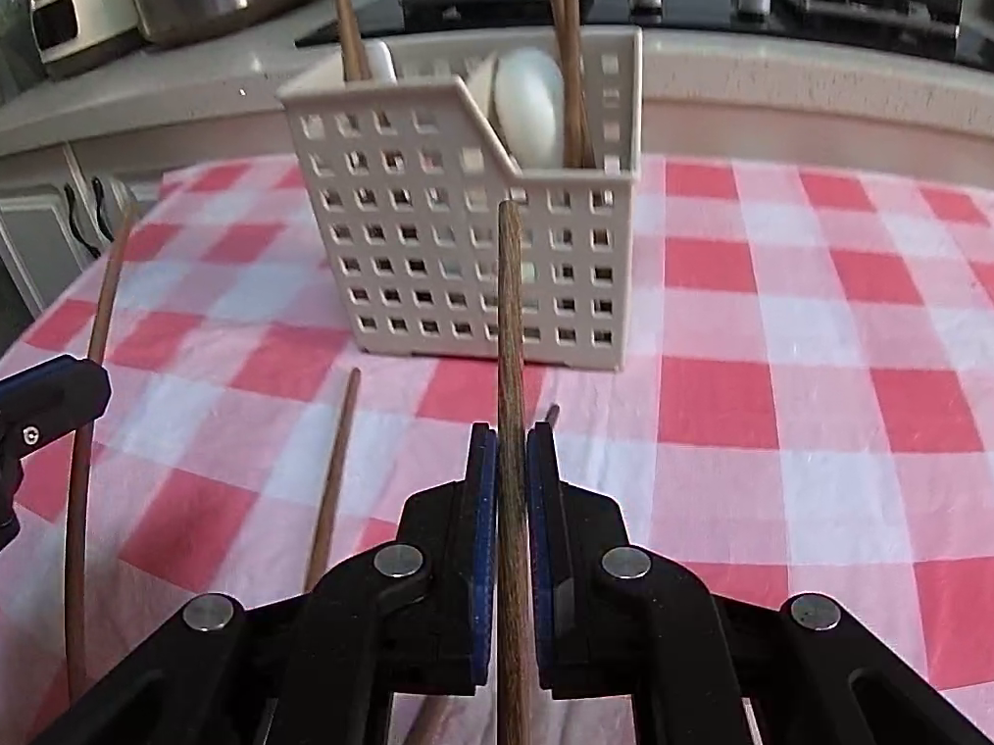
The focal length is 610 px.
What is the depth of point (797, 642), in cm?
6.1
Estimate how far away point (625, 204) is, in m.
0.233
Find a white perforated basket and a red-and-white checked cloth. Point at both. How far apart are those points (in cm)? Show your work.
White perforated basket: at (405, 169), depth ≈ 24.3 cm
Red-and-white checked cloth: at (873, 394), depth ≈ 26.0 cm
Difference in the image plane ≈ 24.6 cm
Depth difference = 26.0 - 24.3 = 1.7 cm
Total distance = √(difference in the image plane² + depth difference²) = √(24.6² + 1.7²) = 24.7 cm
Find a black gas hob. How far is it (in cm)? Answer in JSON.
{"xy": [693, 0], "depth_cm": 56.8}
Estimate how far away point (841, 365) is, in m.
0.279
